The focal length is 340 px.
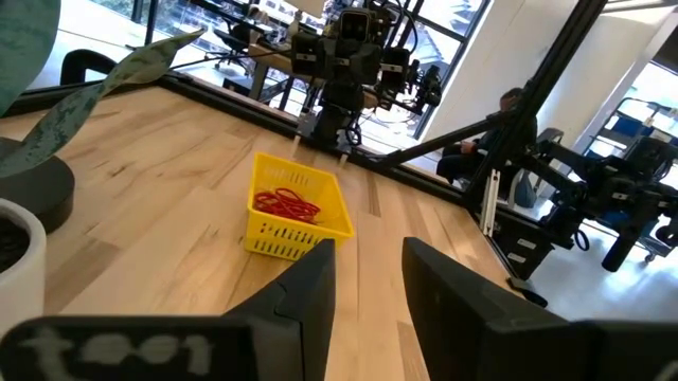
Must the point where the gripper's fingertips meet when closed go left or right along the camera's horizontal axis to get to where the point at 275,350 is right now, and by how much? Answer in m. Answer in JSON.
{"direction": "left", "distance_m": 0.018}

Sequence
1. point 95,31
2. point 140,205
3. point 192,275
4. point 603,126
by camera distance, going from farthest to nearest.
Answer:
point 603,126 → point 95,31 → point 140,205 → point 192,275

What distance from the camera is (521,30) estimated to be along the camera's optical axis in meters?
3.586

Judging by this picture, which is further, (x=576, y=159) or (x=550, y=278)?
(x=550, y=278)

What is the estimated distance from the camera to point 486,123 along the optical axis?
28.88 inches

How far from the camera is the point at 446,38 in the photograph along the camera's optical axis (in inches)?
149.17

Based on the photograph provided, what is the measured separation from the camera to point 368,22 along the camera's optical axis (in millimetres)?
545

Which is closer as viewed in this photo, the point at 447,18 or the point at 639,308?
the point at 639,308

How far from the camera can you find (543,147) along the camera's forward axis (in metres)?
0.877

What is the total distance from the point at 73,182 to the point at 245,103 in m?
0.517

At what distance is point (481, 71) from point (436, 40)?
1.972 feet

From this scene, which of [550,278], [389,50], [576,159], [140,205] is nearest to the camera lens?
[140,205]

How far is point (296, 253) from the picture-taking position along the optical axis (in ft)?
1.203

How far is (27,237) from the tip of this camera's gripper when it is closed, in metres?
0.201

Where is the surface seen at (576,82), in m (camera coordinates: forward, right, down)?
(3.726, 2.583, -1.233)

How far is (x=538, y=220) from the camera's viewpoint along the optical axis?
86.2 centimetres

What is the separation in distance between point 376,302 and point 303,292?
0.322 meters

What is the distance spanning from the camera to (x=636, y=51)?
11.255ft

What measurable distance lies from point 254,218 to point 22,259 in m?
0.176

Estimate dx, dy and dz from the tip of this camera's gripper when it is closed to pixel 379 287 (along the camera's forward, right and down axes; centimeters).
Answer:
(29.0, 3.5, 8.9)

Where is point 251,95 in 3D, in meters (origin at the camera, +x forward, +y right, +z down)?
(2.133, -0.559, -0.614)

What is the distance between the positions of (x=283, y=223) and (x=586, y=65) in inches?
178.49

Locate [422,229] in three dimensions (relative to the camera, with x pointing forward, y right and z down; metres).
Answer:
(0.593, 0.139, 0.060)

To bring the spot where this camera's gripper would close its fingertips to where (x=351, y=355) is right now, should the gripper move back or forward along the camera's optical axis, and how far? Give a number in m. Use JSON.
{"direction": "forward", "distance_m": 0.186}

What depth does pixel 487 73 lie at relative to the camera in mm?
3764

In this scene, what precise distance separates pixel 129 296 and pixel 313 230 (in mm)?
164

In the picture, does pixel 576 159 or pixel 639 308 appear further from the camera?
pixel 639 308
